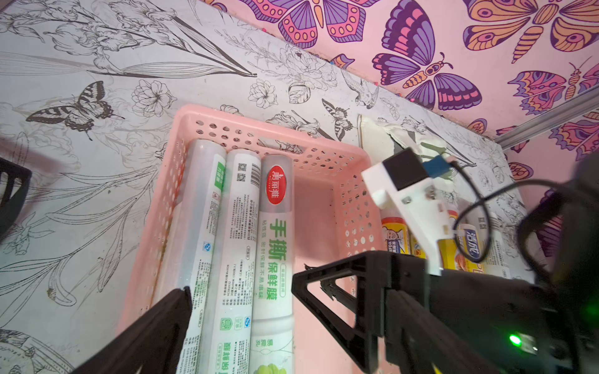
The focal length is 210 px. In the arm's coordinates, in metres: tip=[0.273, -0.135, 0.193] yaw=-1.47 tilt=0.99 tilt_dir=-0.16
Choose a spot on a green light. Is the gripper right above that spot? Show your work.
Green light: pixel (514, 338)
Going straight down, the gripper lands at: (239, 299)
Gap right in the picture ≈ 0.120 m
Gap up in the picture ≈ -0.016 m
Picture right, in the arm's axes = (cos(yaw), sin(yaw)) = (cos(-1.47), sin(-1.47)) = (0.101, -0.995)
Picture up, in the arm's axes = (-sin(yaw), cos(yaw)) = (0.995, 0.101)
Move = gap right × picture right + gap up × picture up = 0.120 × (0.101, -0.995) + (-0.016) × (0.995, 0.101) = (-0.004, -0.121) m
Goal = tip + move = (0.273, -0.135) + (-0.004, -0.121) = (0.269, -0.256) m
Distance to move = √((-0.004)² + (-0.121)²) = 0.121 m
Lined up (within 0.02 m)? 0.121 ≥ 0.02, so no
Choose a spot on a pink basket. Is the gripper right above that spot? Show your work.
Pink basket: pixel (338, 217)
Going straight down, the gripper lands at: (239, 299)
Gap right in the picture ≈ 0.151 m
Gap up in the picture ≈ 0.108 m
Picture right, in the arm's axes = (cos(yaw), sin(yaw)) = (cos(-1.47), sin(-1.47)) = (0.101, -0.995)
Picture up, in the arm's axes = (-sin(yaw), cos(yaw)) = (0.995, 0.101)
Move = gap right × picture right + gap up × picture up = 0.151 × (0.101, -0.995) + 0.108 × (0.995, 0.101) = (0.123, -0.139) m
Goal = tip + move = (0.273, -0.135) + (0.123, -0.139) = (0.396, -0.274) m
Distance to move = √(0.123² + (-0.139)²) = 0.186 m
Lined up (within 0.02 m)? 0.186 ≥ 0.02, so no
